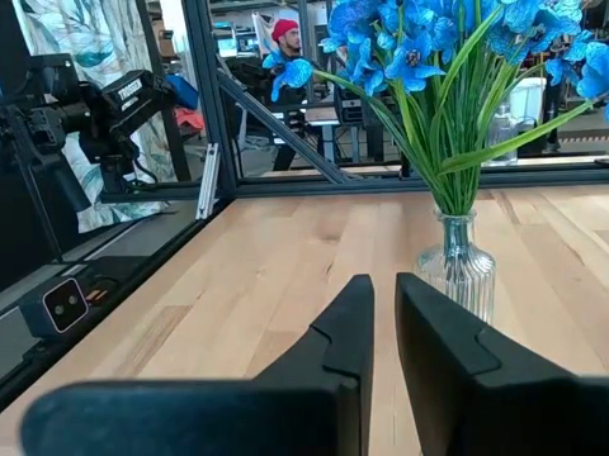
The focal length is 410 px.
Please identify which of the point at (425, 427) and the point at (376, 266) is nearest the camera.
The point at (425, 427) sits closer.
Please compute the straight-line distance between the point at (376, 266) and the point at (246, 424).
Approximately 44.0 cm.
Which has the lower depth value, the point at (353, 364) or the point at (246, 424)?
The point at (246, 424).
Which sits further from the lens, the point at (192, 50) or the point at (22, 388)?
It would be the point at (192, 50).
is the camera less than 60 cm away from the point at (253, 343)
Yes
